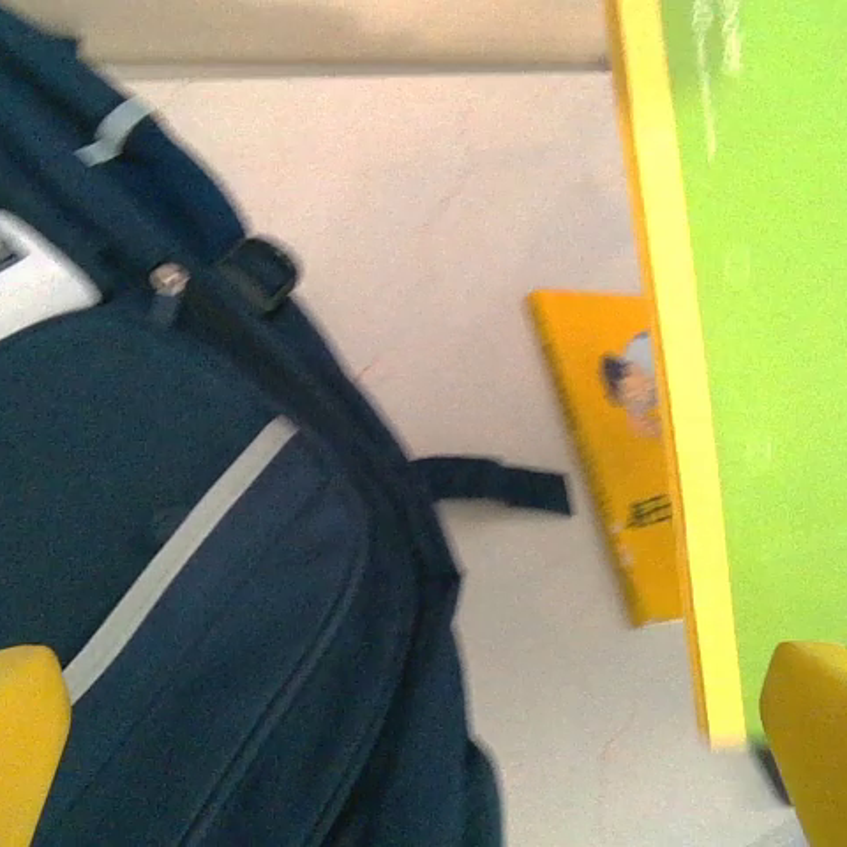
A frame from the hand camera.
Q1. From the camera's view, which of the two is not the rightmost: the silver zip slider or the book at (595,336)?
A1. the silver zip slider

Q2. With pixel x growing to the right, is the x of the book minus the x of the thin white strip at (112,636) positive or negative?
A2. positive

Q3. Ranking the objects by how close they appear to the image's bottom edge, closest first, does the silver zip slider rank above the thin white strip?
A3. no

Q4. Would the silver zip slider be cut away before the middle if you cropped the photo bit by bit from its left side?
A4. yes

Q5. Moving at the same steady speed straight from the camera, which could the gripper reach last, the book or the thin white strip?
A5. the book

